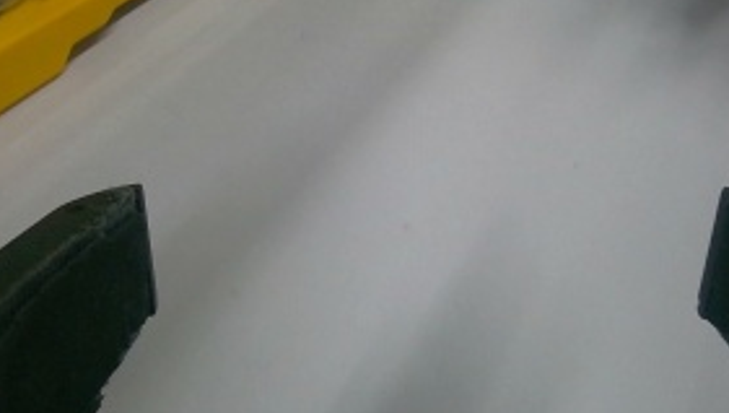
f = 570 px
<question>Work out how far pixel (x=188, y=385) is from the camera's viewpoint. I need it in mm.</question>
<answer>about 158 mm</answer>
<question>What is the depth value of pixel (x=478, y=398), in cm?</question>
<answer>about 16.1 cm</answer>
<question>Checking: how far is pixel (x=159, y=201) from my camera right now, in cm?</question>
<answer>about 19.0 cm</answer>
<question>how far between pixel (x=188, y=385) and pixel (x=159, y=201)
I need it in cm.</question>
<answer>about 6.3 cm</answer>
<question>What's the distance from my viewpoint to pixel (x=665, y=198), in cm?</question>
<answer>about 20.7 cm</answer>
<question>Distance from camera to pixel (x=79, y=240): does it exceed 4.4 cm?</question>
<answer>yep</answer>
